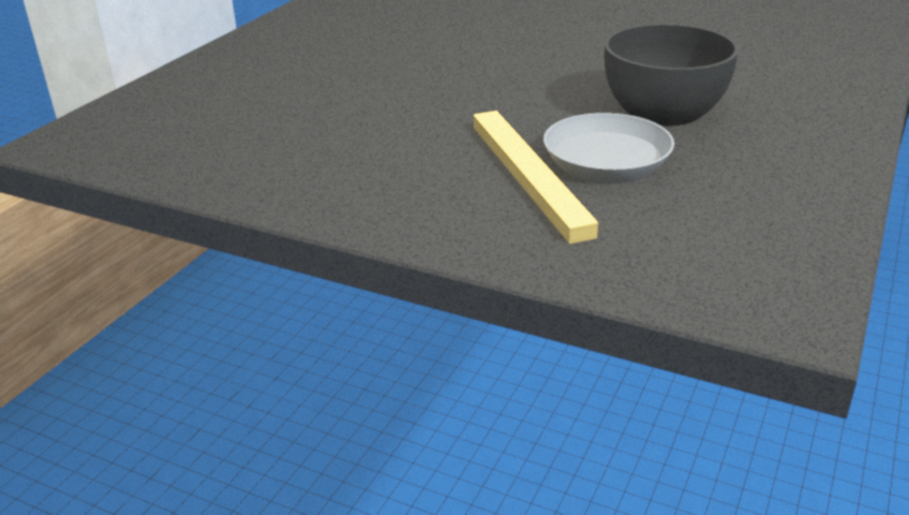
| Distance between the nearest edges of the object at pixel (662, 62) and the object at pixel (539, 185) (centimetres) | 9.1 |
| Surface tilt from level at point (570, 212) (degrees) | 0 |
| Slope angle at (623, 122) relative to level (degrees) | 62 |
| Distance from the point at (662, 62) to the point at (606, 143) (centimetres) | 13.1 |
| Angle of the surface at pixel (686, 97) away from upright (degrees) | 13 |
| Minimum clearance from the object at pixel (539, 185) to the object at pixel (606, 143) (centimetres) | 0.9 |
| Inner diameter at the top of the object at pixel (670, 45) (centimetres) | 9.9 |
